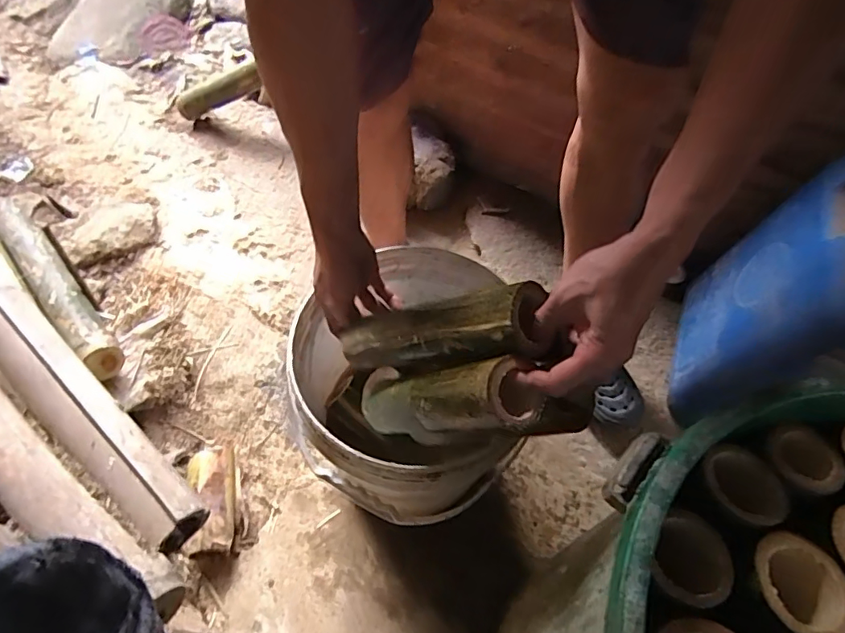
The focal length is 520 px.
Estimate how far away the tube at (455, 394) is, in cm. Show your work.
Endpoints: (364, 402), (546, 397)
Physical span ≈ 17.4 cm
Apparent span = sqrt((546 - 364)^2 + (402 - 397)^2) = 182 px
Depth = focal length * physical span / apparent span = 520 * 17.4 / 182 = 49.7 cm
